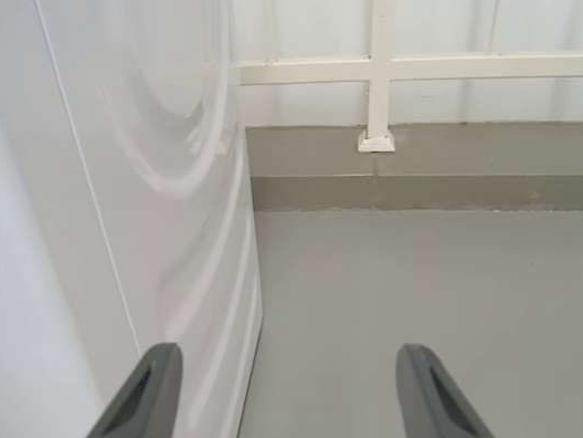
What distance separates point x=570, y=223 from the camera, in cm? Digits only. 90.5
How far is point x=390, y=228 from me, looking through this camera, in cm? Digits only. 92.1
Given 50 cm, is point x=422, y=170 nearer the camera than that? no
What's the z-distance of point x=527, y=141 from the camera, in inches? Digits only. 41.5
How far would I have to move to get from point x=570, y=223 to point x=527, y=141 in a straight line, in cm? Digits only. 21.5
